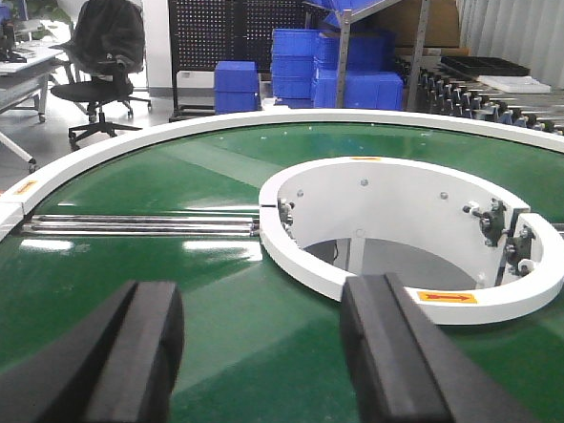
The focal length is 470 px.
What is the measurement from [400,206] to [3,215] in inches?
36.72

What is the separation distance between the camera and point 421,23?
237.1cm

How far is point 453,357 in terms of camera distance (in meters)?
0.093

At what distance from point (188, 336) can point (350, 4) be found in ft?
7.481

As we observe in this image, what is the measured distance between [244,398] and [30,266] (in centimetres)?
47.2

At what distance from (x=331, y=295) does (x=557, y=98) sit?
2.159 meters

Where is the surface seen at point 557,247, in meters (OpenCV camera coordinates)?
(0.482, 0.062, 0.862)

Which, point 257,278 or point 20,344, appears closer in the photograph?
point 20,344

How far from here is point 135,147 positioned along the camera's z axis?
1372 millimetres

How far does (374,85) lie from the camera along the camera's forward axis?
253.6cm

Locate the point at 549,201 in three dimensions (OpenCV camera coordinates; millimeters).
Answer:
(623, -24, 1143)

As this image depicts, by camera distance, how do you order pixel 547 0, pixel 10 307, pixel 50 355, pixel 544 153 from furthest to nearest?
1. pixel 547 0
2. pixel 544 153
3. pixel 10 307
4. pixel 50 355

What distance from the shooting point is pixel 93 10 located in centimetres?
363.9

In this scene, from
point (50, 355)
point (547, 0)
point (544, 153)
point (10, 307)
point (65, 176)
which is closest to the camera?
point (50, 355)

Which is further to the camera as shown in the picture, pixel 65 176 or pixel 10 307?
pixel 65 176

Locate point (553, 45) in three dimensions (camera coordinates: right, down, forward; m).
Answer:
(1.570, -0.963, 2.779)

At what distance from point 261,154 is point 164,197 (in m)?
0.395

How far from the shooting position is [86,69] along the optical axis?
357.8cm

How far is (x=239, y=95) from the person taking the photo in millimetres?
3727

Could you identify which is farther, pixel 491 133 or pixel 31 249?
pixel 491 133

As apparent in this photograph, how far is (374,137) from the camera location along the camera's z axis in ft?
5.198

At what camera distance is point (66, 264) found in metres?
0.825

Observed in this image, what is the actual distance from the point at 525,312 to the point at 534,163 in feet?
2.608
